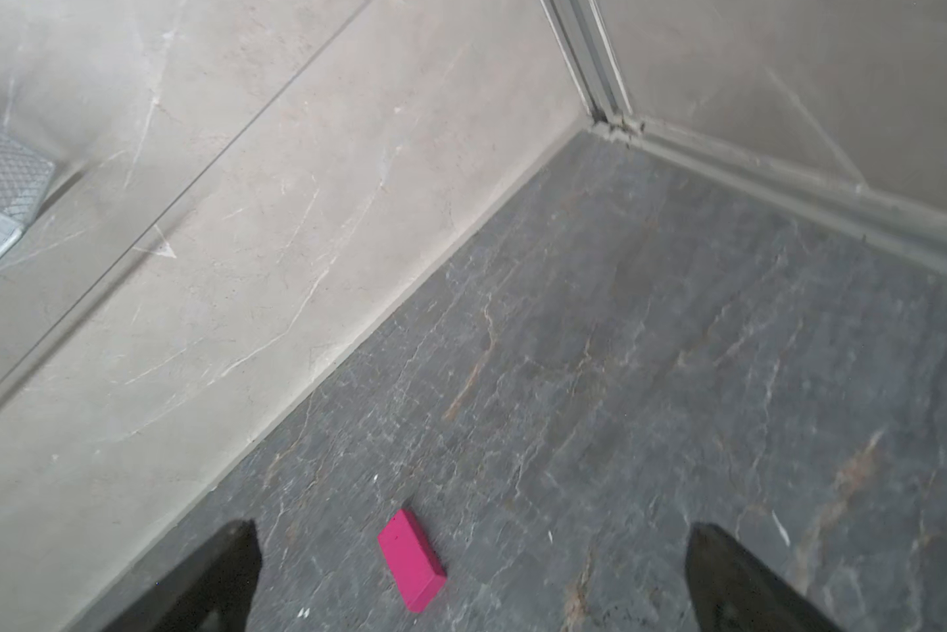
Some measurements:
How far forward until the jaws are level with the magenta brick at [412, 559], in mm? approx. 140 millimetres
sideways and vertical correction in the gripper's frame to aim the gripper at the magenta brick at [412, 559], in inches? 1.9 inches to the left; 8.4 inches down
